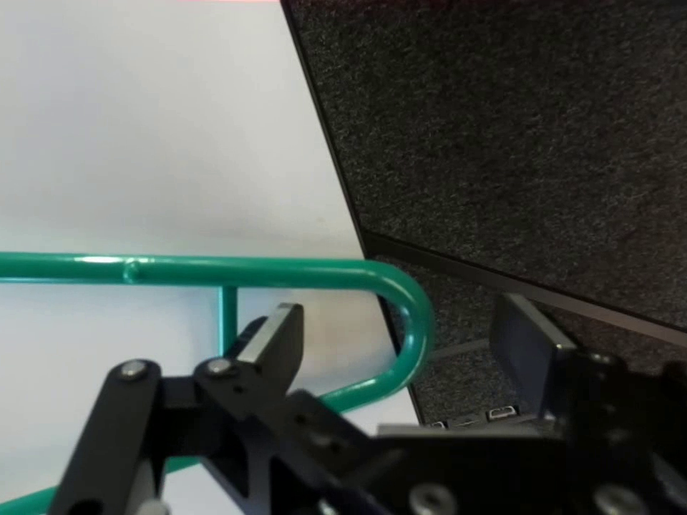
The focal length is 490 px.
(1) Say the depth of the spot at pixel (x=195, y=59).
Solution: About 12.2 centimeters from the camera.
(2) Which is further into the scene, the white table @ (x=24, y=144) or the spot at pixel (x=382, y=32)?
Solution: That's the spot at pixel (x=382, y=32).
(3) what depth is the spot at pixel (x=280, y=39) at
Solution: It's about 12.2 centimeters away.
(4) Report the depth value at the spot at pixel (x=608, y=45).
Solution: The depth is 83.9 centimeters.
